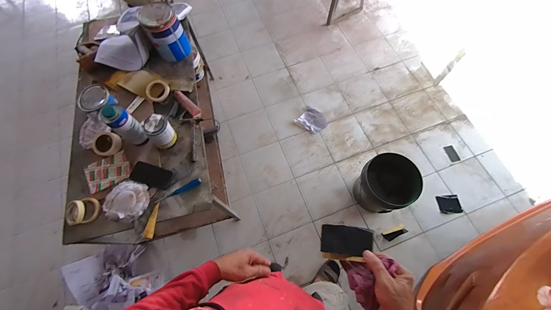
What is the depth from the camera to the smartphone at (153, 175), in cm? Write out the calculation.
Edges: (131, 170), (171, 184)
Real size across the line of sight ≈ 17.4 cm
Apparent size = √((171 - 131)² + (184 - 170)²) = 42 px
Focal length ≈ 240 px
Distance = focal length × real size / apparent size = 240 × 17.4 / 42 = 99.4 cm
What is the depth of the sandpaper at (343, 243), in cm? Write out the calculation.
Edges: (320, 240), (373, 245)
Real size across the line of sight ≈ 11.5 cm
Apparent size = √((373 - 320)² + (245 - 240)²) = 53 px
Distance = focal length × real size / apparent size = 240 × 11.5 / 53 = 52.1 cm
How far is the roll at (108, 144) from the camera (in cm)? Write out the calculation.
Edges: (92, 144), (122, 144)
Real size across the line of sight ≈ 12.9 cm
Apparent size = 122 - 92 = 30 px
Distance = focal length × real size / apparent size = 240 × 12.9 / 30 = 103.2 cm
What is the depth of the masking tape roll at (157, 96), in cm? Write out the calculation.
Edges: (145, 90), (170, 90)
Real size across the line of sight ≈ 11.9 cm
Apparent size = 170 - 145 = 25 px
Distance = focal length × real size / apparent size = 240 × 11.9 / 25 = 114.2 cm
